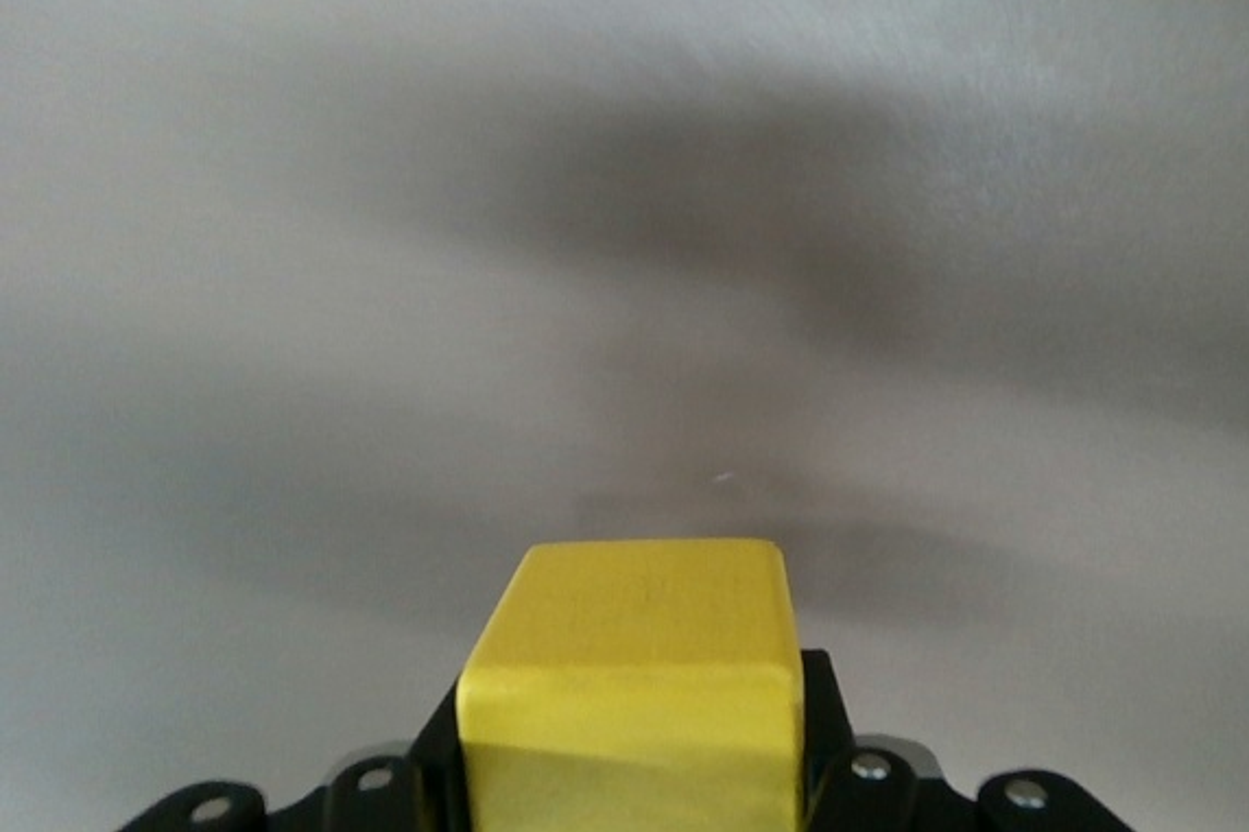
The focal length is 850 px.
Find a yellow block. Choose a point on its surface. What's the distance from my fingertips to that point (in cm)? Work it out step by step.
Where the fingertips would meet: at (648, 691), depth ≈ 16.4 cm
Yellow block: at (627, 695), depth ≈ 11.9 cm
Ahead = object depth − fingertip depth = 11.9 − 16.4 = -4.5 cm
Right of the fingertips ≈ 0.0 cm
Down from the fingertips ≈ -1.6 cm
Straight-line distance = √(ahead² + right² + down²) = √((-4.5)² + 0.0² + (-1.6)²) = 4.8 cm
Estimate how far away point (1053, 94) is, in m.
0.164
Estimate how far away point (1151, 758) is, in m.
0.201
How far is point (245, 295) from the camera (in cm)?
19.1
